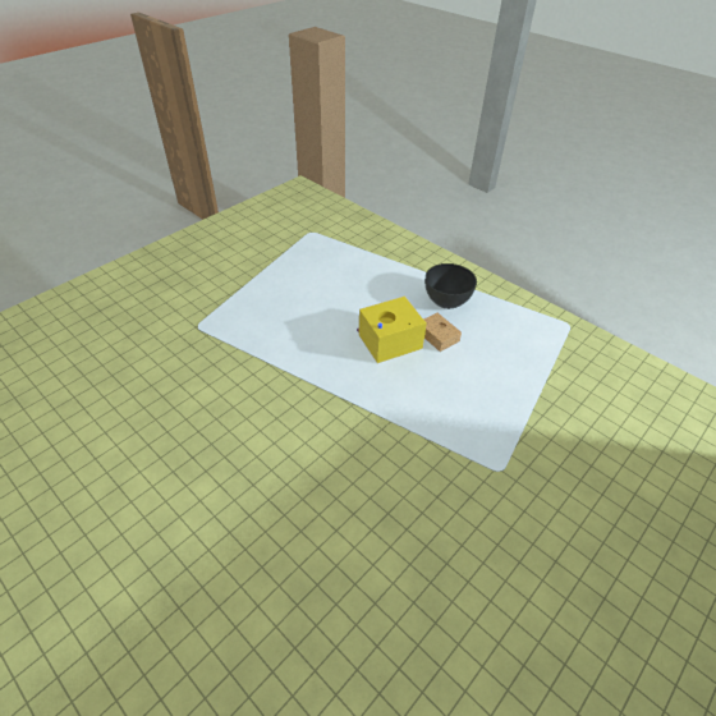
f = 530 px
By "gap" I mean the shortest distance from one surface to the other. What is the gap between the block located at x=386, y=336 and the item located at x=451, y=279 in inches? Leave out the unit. 2.5
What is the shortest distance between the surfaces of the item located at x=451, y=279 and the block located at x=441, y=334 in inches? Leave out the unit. 0.9
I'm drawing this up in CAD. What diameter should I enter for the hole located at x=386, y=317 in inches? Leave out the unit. 1.2
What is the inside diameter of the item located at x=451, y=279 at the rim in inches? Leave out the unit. 3.7
